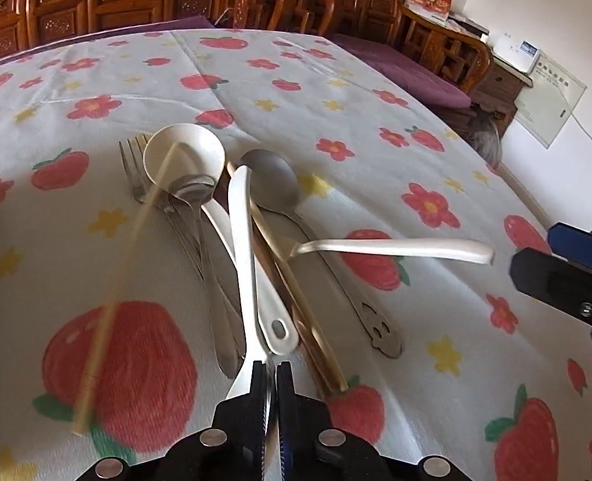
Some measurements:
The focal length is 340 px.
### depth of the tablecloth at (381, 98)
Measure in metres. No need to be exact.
~0.43 m

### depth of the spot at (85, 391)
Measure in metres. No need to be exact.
~0.12 m

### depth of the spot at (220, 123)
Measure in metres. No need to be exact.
~0.28 m

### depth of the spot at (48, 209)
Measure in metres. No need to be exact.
~0.18 m

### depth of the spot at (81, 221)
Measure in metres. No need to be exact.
~0.18 m

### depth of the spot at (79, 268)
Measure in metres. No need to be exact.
~0.16 m

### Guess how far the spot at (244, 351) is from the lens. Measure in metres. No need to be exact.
~0.15 m

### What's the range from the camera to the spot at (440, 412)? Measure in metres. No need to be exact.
~0.15 m

